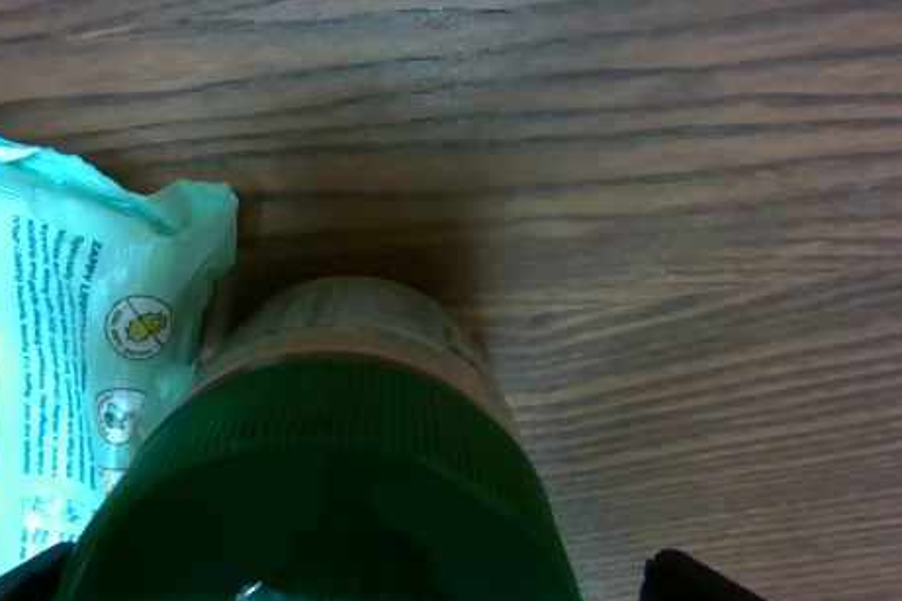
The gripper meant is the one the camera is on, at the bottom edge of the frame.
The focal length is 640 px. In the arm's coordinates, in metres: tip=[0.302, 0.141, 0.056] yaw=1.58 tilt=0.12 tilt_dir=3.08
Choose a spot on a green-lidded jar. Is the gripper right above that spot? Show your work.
Green-lidded jar: at (321, 556)
Going straight down, the gripper lands at: (372, 579)
Offset right in the picture ≈ -0.006 m
Offset up in the picture ≈ 0.019 m
Picture right, in the arm's axes = (cos(yaw), sin(yaw)) = (cos(1.58), sin(1.58)) = (-0.009, 1.000)
Picture up, in the arm's axes = (-sin(yaw), cos(yaw)) = (-1.000, -0.009)
Move = offset right × picture right + offset up × picture up = -0.006 × (-0.009, 1.000) + 0.019 × (-1.000, -0.009) = (-0.019, -0.006) m
Target = tip + move = (0.302, 0.141) + (-0.019, -0.006) = (0.283, 0.135) m
Length of the move = √((-0.019)² + (-0.006)²) = 0.01992 m
Lined up (within 0.02 m)? 0.01992 < 0.02, so yes
